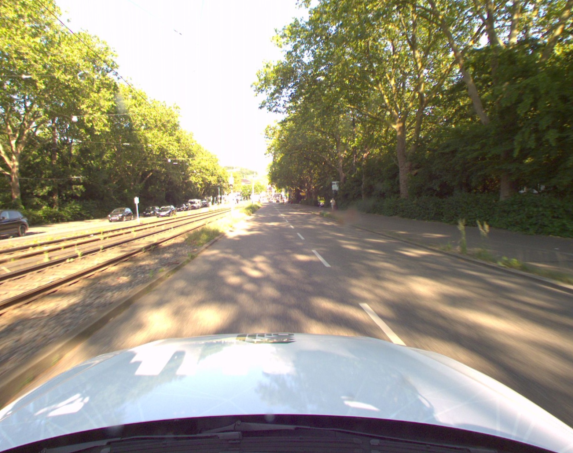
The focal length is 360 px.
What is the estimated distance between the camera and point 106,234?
58.7 feet

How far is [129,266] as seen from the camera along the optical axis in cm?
863

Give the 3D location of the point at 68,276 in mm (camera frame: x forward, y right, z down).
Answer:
(7664, -4870, 1082)

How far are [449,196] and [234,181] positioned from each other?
1417 cm

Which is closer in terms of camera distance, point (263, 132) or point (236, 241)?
point (236, 241)

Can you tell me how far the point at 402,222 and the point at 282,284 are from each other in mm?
17777

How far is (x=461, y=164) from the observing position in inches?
824

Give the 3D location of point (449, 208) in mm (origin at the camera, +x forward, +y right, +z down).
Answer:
(19099, 8335, -996)

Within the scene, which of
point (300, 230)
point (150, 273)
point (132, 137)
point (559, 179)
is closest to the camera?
point (150, 273)

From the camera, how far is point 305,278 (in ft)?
23.7

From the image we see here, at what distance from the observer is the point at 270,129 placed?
152 ft

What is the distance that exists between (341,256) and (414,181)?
48.3ft

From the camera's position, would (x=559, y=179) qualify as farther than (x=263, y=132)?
No

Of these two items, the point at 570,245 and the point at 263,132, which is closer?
the point at 570,245

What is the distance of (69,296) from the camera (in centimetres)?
582

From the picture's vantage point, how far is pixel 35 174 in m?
32.5

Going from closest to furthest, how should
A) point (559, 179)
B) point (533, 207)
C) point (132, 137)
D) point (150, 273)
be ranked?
point (150, 273)
point (559, 179)
point (533, 207)
point (132, 137)

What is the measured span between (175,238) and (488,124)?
13.4 m

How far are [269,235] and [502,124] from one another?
10.0m

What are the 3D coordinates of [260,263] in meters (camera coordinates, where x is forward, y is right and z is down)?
(9.08, -0.71, 0.90)

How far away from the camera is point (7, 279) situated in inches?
273

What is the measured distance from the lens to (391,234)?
15.6 m

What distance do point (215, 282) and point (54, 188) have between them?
36.3 m
